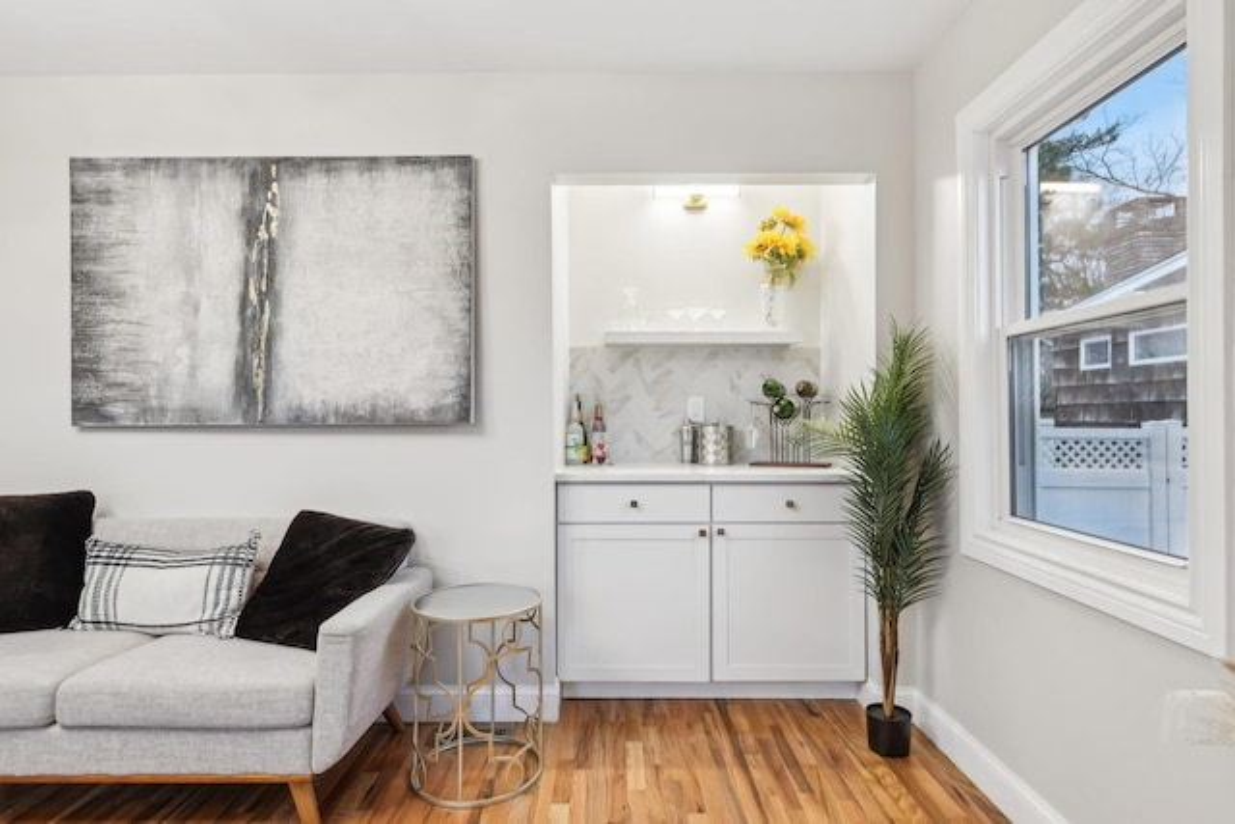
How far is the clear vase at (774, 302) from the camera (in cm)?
344.3
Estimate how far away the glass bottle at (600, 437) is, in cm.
339.9
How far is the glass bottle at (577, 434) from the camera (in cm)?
330.1
